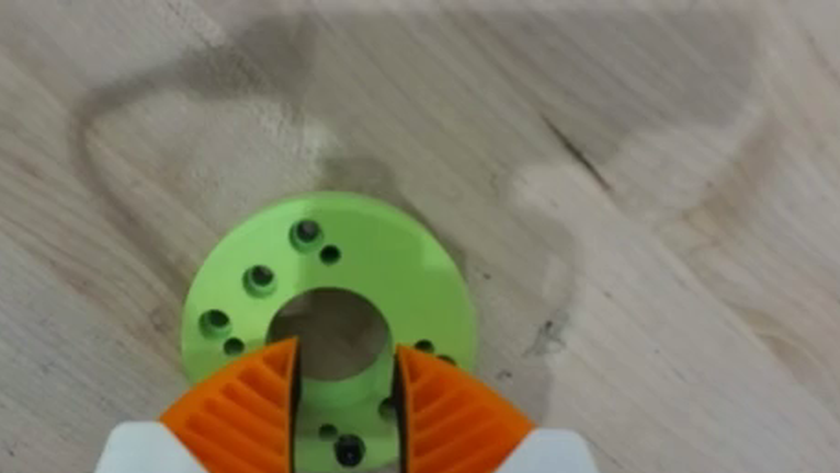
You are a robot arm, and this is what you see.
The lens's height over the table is 20.5cm.
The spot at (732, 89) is 0.0cm above the table.
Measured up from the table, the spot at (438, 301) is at 1.9cm.
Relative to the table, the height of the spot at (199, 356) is 2.0cm.
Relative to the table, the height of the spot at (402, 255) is 2.0cm.
